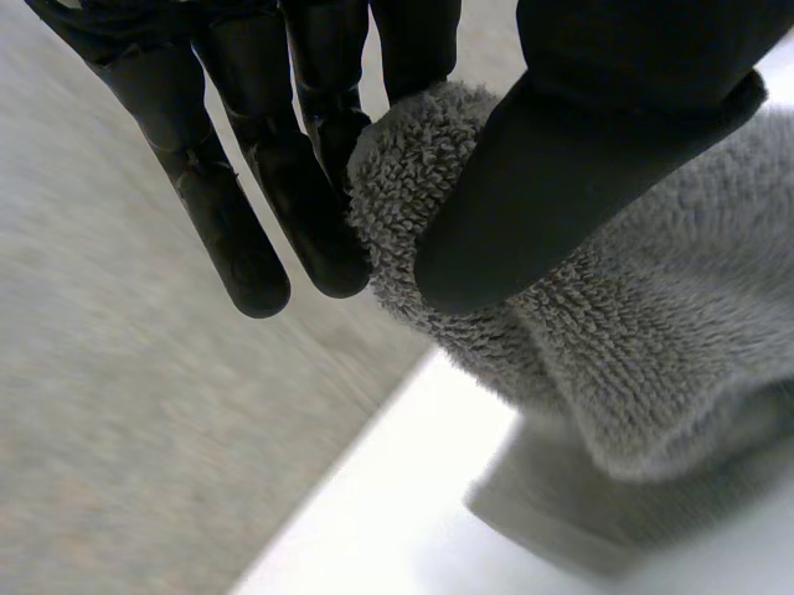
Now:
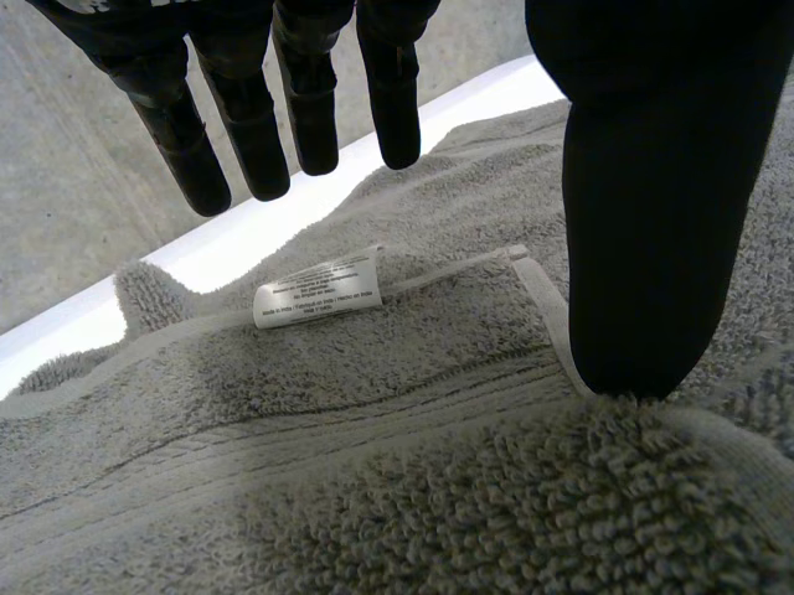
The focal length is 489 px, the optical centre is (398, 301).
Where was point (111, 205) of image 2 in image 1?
[331, 389]
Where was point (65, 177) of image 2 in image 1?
[292, 378]
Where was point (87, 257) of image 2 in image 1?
[324, 443]
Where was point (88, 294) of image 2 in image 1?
[338, 479]
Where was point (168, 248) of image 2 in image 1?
[389, 413]
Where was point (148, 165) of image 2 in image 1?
[351, 342]
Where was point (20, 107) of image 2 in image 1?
[249, 331]
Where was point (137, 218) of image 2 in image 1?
[354, 393]
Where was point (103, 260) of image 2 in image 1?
[337, 442]
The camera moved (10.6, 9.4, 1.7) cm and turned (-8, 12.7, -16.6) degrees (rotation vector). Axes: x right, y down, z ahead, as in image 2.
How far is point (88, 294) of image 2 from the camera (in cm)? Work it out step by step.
Same point in image 1: (338, 479)
Lens distortion: small
Without the rotation = (338, 479) rotated by (8, -12.7, 16.6) degrees = (188, 374)
Shift in x = 188 - 88 = 100 px
Pixels from centre = 188 - 398 = -210 px
Depth = (focal length * move right - pixels from centre * move ahead) / shift = (489 * 10.6 - (-210) * 1.7) / 100 = (5183.4 - (-357)) / 100 = 5540.4 / 100 = 55.4 cm
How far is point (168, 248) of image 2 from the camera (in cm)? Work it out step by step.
Same point in image 1: (389, 413)
Lens distortion: small
Without the rotation = (389, 413) rotated by (8, -12.7, 16.6) degrees = (258, 323)
Shift in x = 258 - 168 = 90 px
Pixels from centre = 258 - 398 = -140 px
Depth = (focal length * move right - pixels from centre * move ahead) / shift = (489 * 10.6 - (-140) * 1.7) / 90 = (5183.4 - (-238)) / 90 = 5421.4 / 90 = 60.2 cm
